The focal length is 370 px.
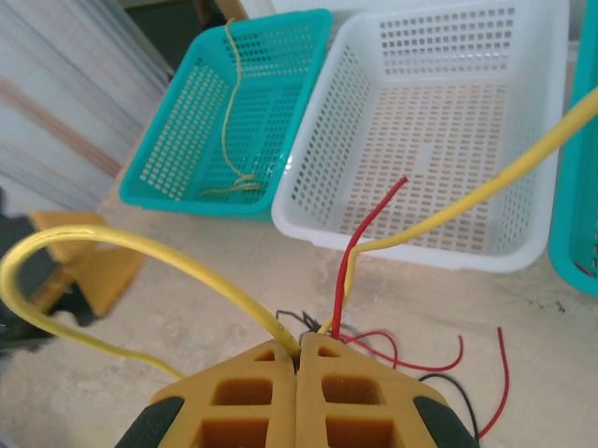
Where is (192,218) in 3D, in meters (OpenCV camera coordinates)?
(-0.170, -0.005, 0.601)

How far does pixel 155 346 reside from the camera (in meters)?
0.519

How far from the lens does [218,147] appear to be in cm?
64.8

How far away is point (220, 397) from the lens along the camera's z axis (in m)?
0.069

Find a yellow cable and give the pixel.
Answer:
[125, 240]

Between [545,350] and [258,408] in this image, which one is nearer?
[258,408]

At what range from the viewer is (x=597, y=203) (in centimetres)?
38.8

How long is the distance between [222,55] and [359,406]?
0.700 meters

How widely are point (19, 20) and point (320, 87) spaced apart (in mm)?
533

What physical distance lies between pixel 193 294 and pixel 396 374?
0.498 metres

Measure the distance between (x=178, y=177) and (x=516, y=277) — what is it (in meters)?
0.500

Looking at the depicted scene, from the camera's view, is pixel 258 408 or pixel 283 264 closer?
pixel 258 408

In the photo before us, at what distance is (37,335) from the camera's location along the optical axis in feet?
0.772

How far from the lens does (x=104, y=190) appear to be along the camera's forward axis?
78.5 centimetres

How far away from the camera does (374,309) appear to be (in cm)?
43.0

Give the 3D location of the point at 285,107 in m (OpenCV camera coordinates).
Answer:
(-0.019, -0.195, 0.630)

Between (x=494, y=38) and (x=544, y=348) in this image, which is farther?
(x=494, y=38)

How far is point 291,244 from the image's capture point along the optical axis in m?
0.511
